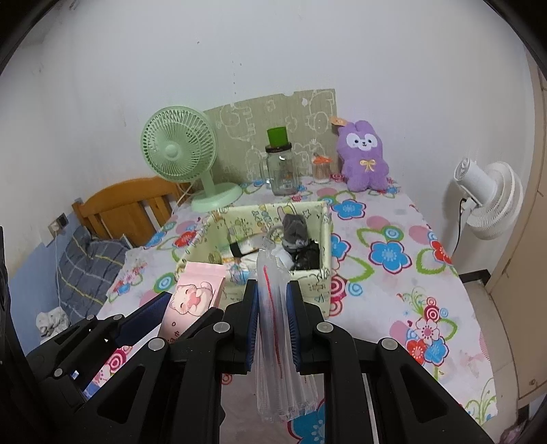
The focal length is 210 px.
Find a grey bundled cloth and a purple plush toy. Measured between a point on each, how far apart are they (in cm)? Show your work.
Grey bundled cloth: pixel (295, 229), depth ≈ 29.3 cm
Purple plush toy: pixel (365, 168), depth ≈ 49.8 cm
Difference across the image ≈ 27.1 cm
Depth difference = 49.8 − 29.3 = 20.5 cm
Distance = √(difference across the image² + depth difference²) = √(27.1² + 20.5²) = 34.0 cm
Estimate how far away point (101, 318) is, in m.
0.316
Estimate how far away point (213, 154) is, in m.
0.491
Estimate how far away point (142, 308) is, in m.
0.119
